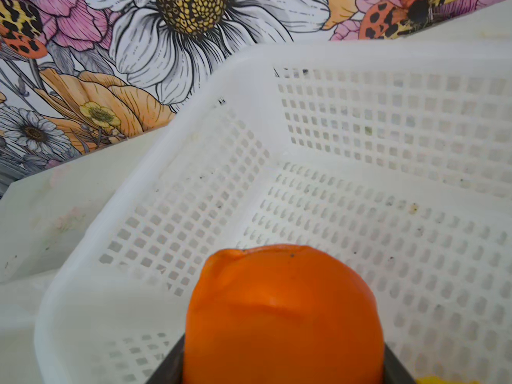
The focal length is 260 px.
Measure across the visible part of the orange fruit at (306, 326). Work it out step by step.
True size ≈ 5.7 cm
Edges: (186, 326), (380, 326)
Apparent size = 380 - 186 = 194 px
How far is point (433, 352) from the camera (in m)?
0.165
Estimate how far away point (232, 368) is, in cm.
6.5
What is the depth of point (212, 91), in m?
0.236
